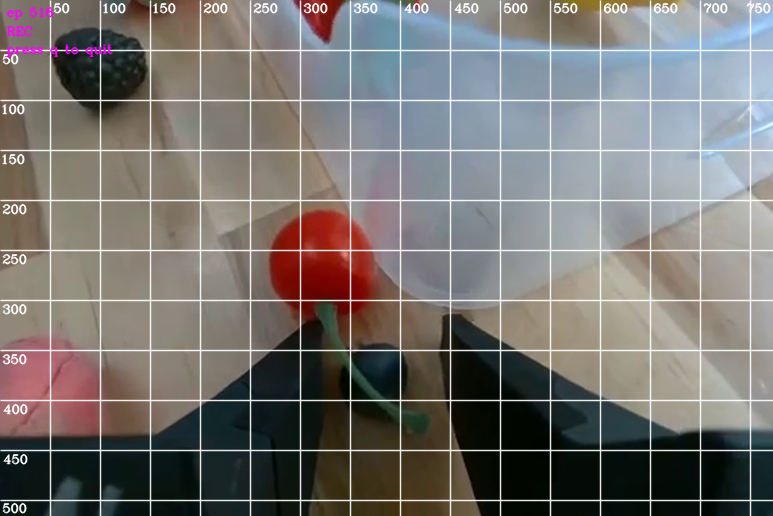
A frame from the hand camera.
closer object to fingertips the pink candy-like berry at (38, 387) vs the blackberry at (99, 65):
The pink candy-like berry
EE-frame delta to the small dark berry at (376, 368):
Left: 0.3 centimetres; down: 0.4 centimetres; back: 0.7 centimetres
